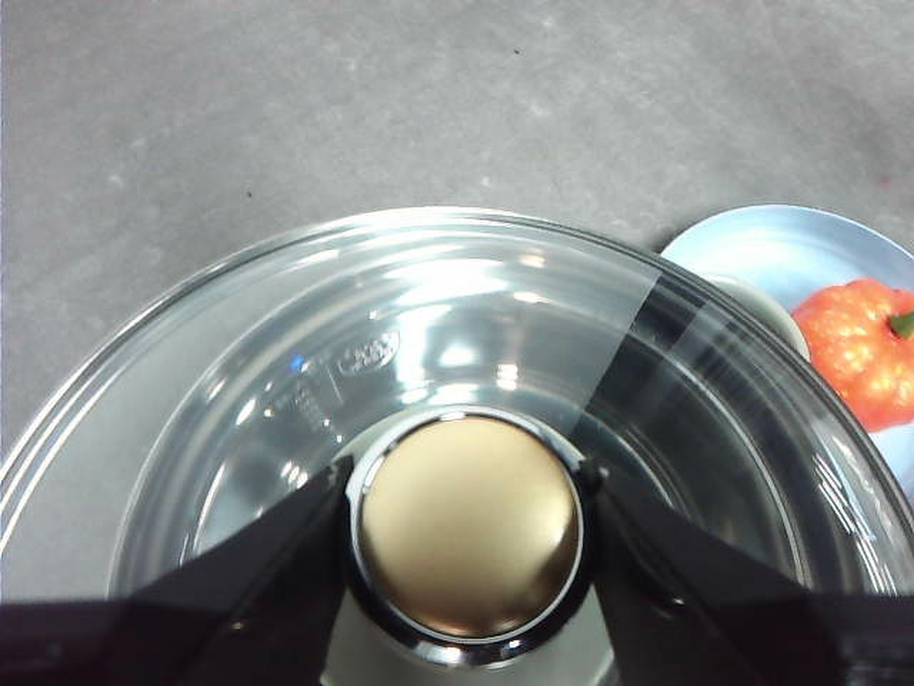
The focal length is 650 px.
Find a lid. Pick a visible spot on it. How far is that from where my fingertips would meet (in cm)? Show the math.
Where the fingertips would meet: at (467, 474), depth ≈ 13.3 cm
Lid: at (344, 329), depth ≈ 18.7 cm
Ahead = object depth - fingertip depth = 18.7 - 13.3 = 5.4 cm
Right of the fingertips ≈ -3.5 cm
Down from the fingertips ≈ -3.1 cm
Straight-line distance = √(ahead² + right² + down²) = √(5.4² + (-3.5)² + (-3.1)²) = 7.1 cm
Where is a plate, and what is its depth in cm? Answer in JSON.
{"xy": [791, 250], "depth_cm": 42.3}
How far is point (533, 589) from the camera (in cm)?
10.5
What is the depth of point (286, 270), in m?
0.184
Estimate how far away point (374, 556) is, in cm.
10.6
